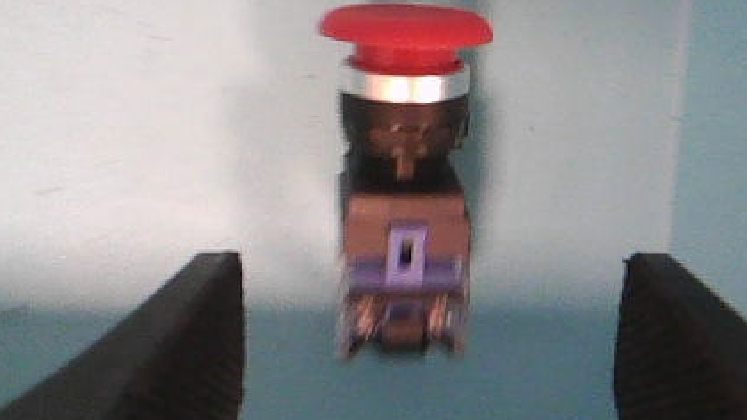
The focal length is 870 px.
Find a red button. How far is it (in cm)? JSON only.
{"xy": [402, 38], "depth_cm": 19.0}
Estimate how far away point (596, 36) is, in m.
0.236
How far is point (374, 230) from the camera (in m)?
0.200
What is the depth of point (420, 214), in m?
0.200
